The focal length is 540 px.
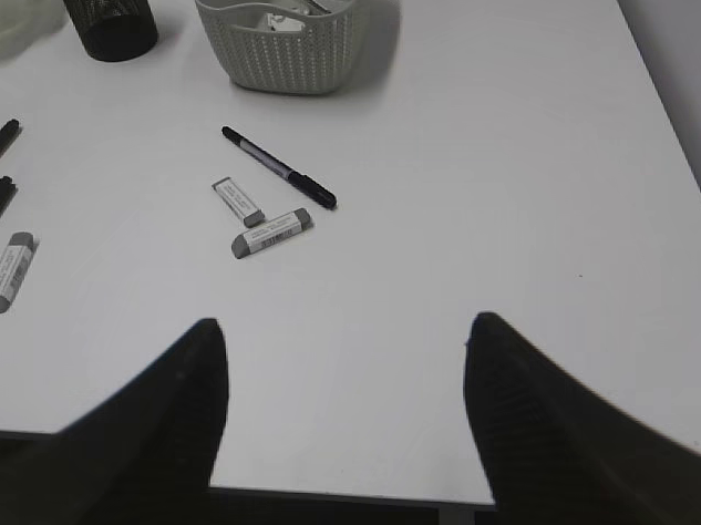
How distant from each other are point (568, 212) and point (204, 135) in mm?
324

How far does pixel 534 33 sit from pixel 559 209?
9.72 inches

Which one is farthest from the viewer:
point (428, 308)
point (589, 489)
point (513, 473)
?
point (428, 308)

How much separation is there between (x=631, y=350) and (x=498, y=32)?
373 mm

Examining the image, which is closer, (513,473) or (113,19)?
(513,473)

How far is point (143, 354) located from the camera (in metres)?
0.373

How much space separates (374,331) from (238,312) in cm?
9.8

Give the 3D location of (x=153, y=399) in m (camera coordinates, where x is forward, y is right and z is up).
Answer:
(0.087, -0.031, -0.021)

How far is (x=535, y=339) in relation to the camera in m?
0.372

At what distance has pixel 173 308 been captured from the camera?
39.3 centimetres

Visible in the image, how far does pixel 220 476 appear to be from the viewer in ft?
1.073

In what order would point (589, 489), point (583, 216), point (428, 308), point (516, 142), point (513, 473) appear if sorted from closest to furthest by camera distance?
1. point (589, 489)
2. point (513, 473)
3. point (428, 308)
4. point (583, 216)
5. point (516, 142)

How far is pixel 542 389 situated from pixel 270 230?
346 millimetres

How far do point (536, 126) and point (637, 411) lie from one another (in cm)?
26.3

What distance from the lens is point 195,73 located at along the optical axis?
55.1 centimetres

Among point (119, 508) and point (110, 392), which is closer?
point (119, 508)

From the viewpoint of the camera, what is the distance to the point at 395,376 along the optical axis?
0.359 meters

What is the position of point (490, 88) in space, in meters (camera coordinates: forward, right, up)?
(0.526, 0.136, 0.170)

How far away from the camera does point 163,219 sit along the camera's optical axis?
441 mm

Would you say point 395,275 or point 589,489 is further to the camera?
point 395,275

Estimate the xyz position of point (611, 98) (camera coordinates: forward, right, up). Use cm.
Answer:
(51.3, 24.8, 15.6)

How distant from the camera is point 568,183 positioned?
452mm

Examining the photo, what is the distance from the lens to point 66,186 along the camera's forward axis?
0.465m
